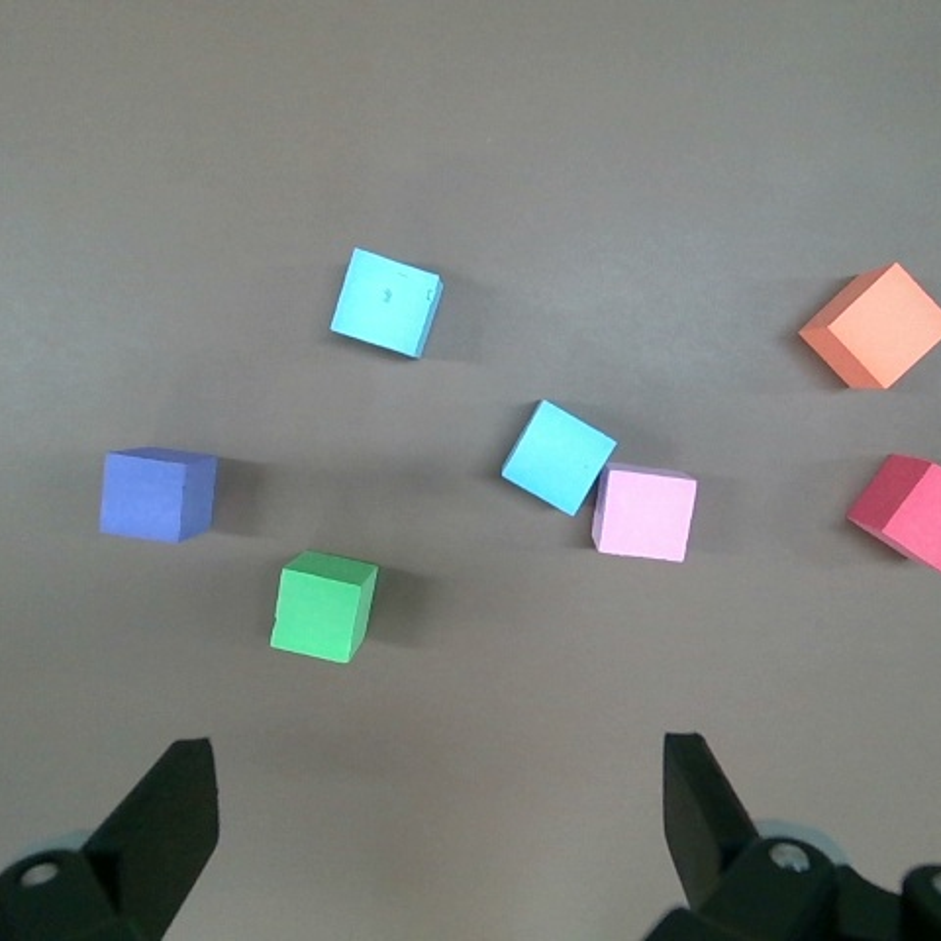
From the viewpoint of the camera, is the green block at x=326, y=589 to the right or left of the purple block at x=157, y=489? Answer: right
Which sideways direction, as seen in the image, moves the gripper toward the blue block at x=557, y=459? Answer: right
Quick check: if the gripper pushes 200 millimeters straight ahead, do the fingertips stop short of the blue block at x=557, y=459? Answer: yes
